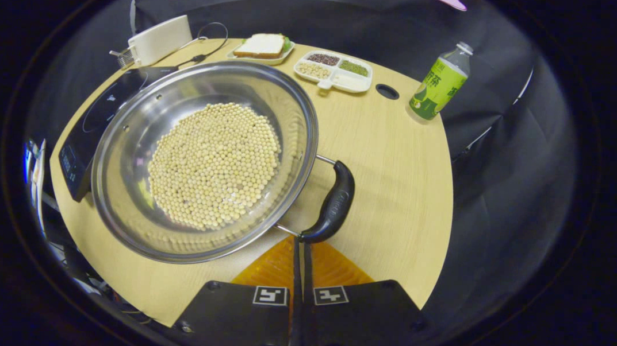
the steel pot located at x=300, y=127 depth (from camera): 0.17 metres
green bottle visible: yes
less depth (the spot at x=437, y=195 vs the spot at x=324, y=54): the spot at x=437, y=195
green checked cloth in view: no
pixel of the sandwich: x=263, y=46
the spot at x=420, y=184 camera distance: 0.23 metres
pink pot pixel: pink pot not visible
